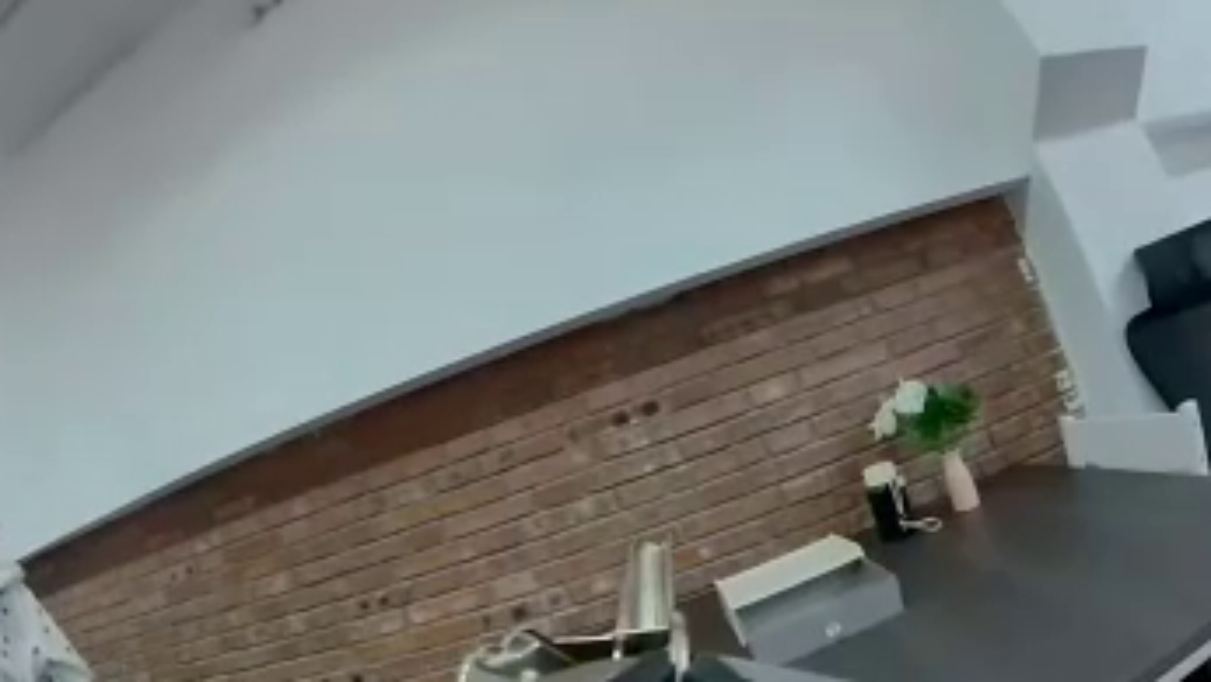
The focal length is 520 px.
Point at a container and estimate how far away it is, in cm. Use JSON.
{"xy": [831, 613], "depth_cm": 71.6}
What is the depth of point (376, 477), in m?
1.193
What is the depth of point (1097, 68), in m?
0.943
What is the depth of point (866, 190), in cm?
110.7
